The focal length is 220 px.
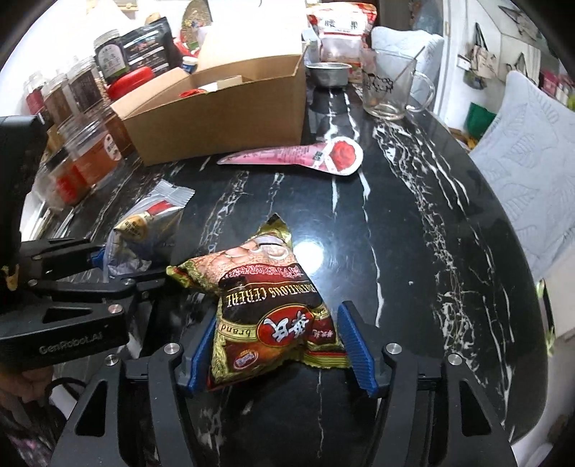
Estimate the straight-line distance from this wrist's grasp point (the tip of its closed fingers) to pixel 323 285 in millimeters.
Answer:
30

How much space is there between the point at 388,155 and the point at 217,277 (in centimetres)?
22.4

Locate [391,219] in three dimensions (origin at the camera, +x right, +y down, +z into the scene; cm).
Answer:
(8.8, -2.1, 16.5)

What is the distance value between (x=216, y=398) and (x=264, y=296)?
3.01 inches

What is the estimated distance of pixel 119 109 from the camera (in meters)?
0.203

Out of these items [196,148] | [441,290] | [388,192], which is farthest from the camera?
[196,148]

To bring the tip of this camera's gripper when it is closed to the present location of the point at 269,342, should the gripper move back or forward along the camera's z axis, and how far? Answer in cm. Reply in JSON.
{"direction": "back", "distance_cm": 3.9}

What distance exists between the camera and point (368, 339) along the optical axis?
0.080 meters

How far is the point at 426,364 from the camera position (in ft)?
0.210

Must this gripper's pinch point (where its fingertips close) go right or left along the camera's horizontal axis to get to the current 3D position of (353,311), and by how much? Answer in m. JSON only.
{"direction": "right", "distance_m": 0.033}

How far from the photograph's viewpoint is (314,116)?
0.293 m

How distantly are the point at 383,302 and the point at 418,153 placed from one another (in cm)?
20.3

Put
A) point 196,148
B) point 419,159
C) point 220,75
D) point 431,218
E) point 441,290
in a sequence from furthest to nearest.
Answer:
point 220,75
point 196,148
point 419,159
point 431,218
point 441,290

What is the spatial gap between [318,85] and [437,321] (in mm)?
474

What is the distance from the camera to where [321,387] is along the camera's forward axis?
0.341 ft

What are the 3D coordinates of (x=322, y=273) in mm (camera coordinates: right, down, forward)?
(26, 19, 146)

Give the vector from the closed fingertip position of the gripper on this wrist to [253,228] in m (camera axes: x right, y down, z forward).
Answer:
(-0.025, -0.050, 0.047)

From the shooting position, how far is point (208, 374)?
8.0 cm

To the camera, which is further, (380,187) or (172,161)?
(172,161)

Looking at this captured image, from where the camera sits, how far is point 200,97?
0.184m

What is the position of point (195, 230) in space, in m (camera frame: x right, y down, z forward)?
(-0.076, -0.013, 0.183)

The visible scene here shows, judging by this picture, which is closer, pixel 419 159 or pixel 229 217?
pixel 229 217

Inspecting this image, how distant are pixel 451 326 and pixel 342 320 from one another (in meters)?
0.083

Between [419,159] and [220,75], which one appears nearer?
[419,159]

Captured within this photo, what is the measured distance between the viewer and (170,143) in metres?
0.240

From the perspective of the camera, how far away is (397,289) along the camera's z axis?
0.131 m

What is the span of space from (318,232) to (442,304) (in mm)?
108
